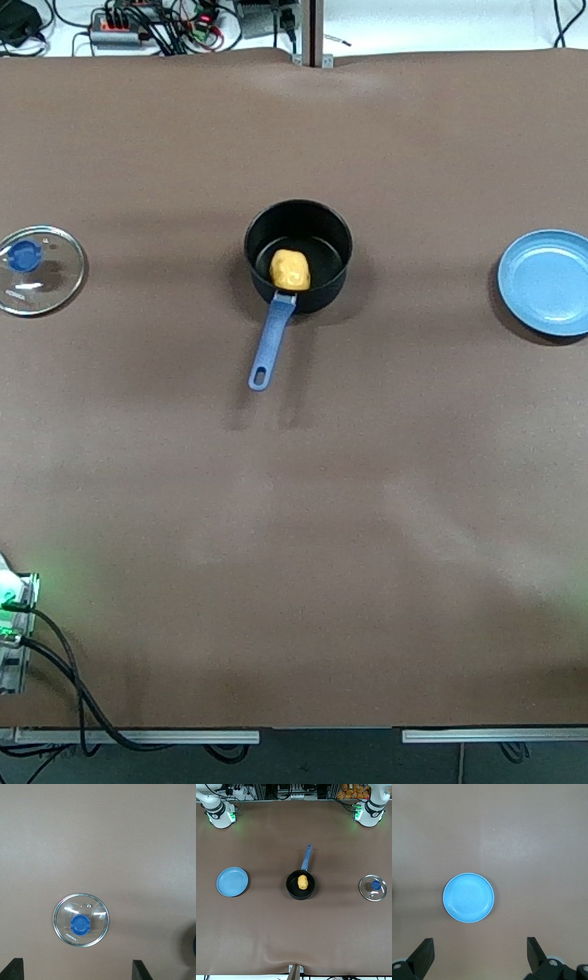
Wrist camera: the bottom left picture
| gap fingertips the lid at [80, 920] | 13.9 inches. |
